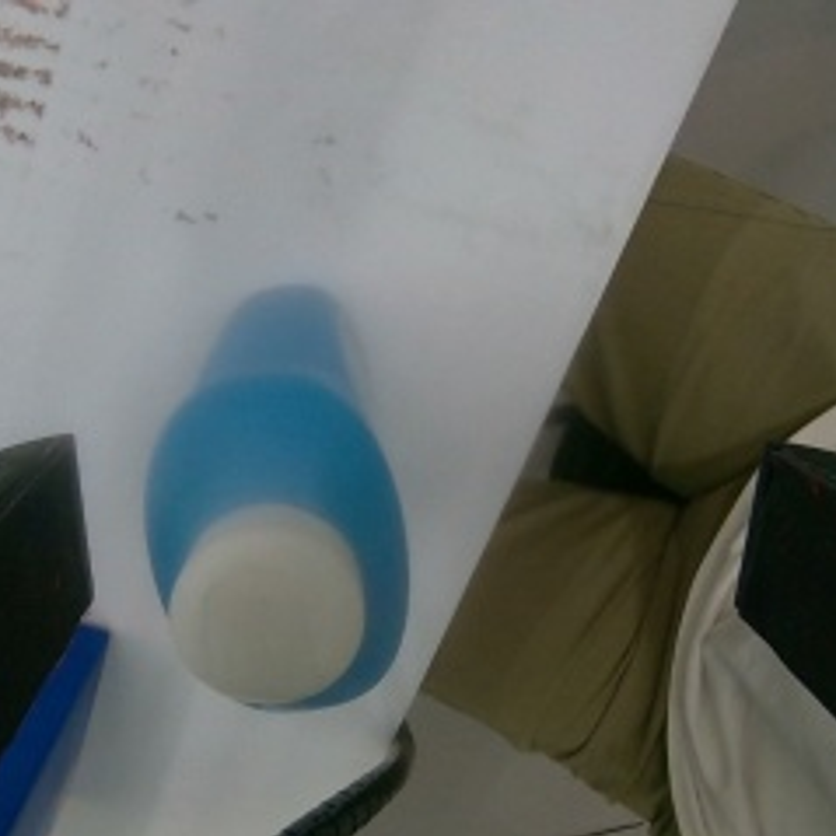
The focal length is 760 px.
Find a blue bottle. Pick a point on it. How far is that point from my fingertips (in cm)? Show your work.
Where the fingertips would meet: at (400, 471), depth ≈ 11.4 cm
Blue bottle: at (281, 508), depth ≈ 13.5 cm
Forward = object depth - fingertip depth = 13.5 - 11.4 = 2.1 cm
Right of the fingertips ≈ -1.9 cm
Down from the fingertips ≈ 0.8 cm
Straight-line distance = √(forward² + right² + down²) = √(2.1² + (-1.9)² + 0.8²) = 2.9 cm
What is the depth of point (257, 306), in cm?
30.8
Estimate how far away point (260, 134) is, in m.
0.293
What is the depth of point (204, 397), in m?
0.160
